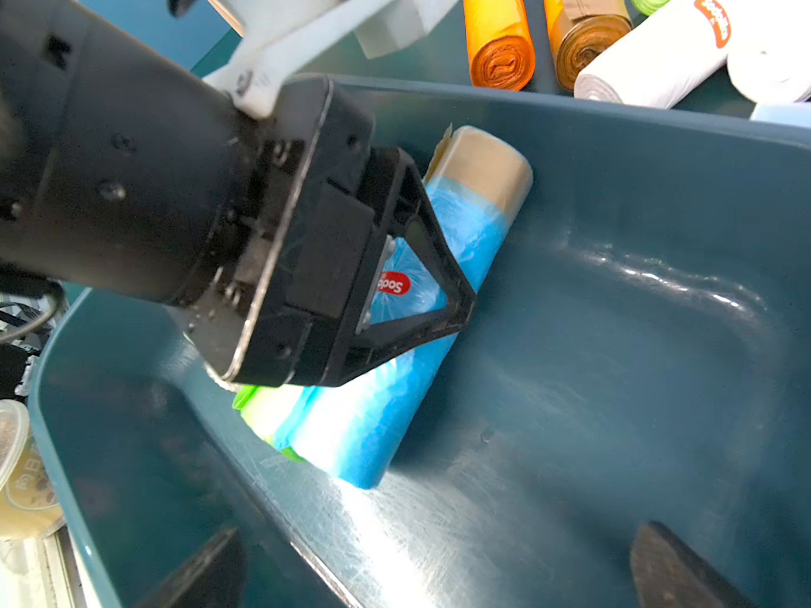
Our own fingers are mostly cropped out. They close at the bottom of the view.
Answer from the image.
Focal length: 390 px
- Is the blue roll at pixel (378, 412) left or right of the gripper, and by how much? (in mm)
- left: 24 mm
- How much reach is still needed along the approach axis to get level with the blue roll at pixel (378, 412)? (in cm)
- 7.5 cm
